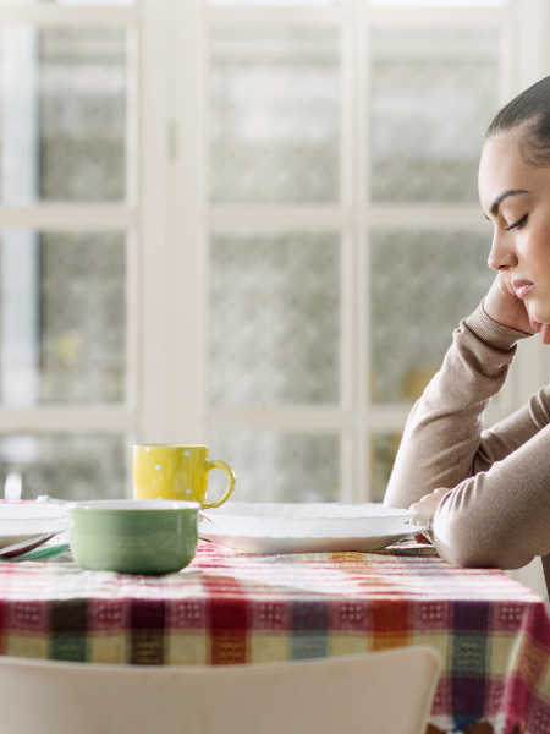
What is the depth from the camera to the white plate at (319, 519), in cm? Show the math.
Edges: (201, 514), (413, 514)
Physical size across the view ≈ 22.4 cm
Apparent size = 413 − 201 = 212 px
Focal length ≈ 2480 px
Depth = focal length × physical size ÷ apparent size = 2480 × 22.4 ÷ 212 = 262.0 cm
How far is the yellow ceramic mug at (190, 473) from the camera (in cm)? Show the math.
Edges: (133, 475), (235, 477)
Physical size across the view ≈ 11.4 cm
Apparent size = √((235 − 133)² + (477 − 475)²) = 102 px
Depth = focal length × physical size ÷ apparent size = 2480 × 11.4 ÷ 102 = 277.2 cm
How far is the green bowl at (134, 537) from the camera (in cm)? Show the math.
Edges: (69, 536), (198, 536)
Physical size across the view ≈ 12.8 cm
Apparent size = 198 − 69 = 129 px
Depth = focal length × physical size ÷ apparent size = 2480 × 12.8 ÷ 129 = 246.1 cm
